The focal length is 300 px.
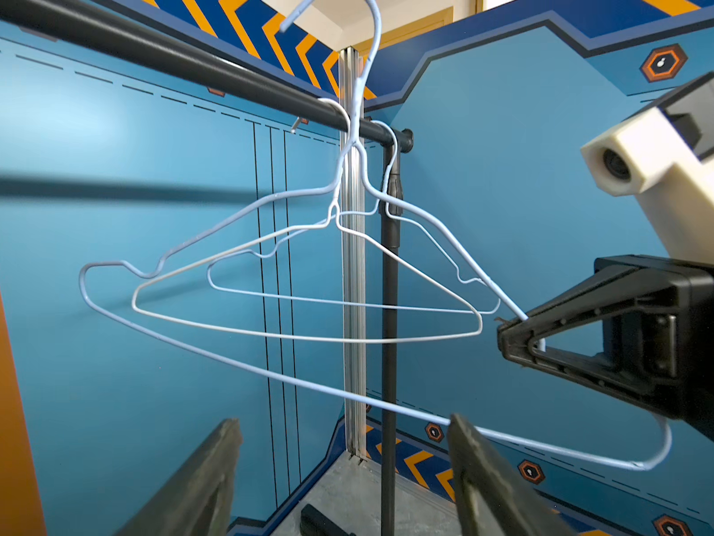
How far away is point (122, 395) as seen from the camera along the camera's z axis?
0.378 metres

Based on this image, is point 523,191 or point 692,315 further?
point 523,191

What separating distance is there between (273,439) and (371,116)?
2.306 ft

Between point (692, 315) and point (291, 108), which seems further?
point (291, 108)

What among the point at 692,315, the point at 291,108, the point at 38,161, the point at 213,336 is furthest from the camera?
the point at 213,336

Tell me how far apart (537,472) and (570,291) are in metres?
0.622

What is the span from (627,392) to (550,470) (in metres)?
0.593

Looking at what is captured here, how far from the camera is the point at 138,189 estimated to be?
1.223 feet

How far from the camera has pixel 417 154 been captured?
658mm

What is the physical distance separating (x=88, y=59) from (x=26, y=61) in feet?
0.178

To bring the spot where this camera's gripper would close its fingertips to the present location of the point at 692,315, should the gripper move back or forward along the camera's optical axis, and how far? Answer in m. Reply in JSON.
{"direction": "forward", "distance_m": 0.046}

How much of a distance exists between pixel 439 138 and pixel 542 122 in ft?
0.590

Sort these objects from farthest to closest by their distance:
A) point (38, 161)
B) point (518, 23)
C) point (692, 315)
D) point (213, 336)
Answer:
point (518, 23) → point (213, 336) → point (38, 161) → point (692, 315)

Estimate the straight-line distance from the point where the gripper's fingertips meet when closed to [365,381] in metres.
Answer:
0.768

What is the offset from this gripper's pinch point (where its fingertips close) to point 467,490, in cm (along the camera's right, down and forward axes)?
(3.6, 1.1, -0.7)

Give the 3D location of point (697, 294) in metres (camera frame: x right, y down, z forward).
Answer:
(0.152, 0.011, 0.141)

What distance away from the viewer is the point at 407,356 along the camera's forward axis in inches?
29.38

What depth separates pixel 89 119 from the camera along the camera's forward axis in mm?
325

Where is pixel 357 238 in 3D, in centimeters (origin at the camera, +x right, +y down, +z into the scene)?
(-0.2, -6.9, 75.0)

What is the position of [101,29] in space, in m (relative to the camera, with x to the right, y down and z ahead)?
(-0.126, -0.110, 0.140)

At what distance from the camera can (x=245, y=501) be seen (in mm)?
567

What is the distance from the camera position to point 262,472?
1.960ft

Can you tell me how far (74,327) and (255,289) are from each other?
0.254 meters

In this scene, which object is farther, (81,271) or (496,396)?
(496,396)

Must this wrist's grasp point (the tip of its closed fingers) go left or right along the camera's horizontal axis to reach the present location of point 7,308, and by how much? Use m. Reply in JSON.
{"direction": "left", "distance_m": 0.345}

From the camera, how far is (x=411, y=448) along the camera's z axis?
777 mm

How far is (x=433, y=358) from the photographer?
0.708 metres
